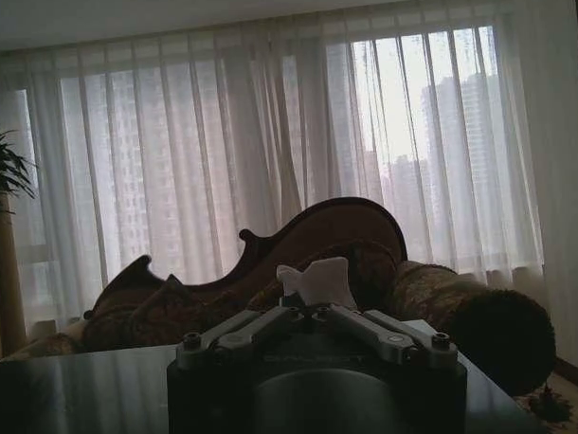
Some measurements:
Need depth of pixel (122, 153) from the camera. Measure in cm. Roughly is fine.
251 centimetres
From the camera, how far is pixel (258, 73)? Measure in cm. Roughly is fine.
250 centimetres
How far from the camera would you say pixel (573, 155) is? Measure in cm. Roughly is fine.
168 centimetres
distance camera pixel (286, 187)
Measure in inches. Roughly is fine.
98 inches
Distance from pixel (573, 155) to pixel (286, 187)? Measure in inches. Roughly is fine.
60 inches
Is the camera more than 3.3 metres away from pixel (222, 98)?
no
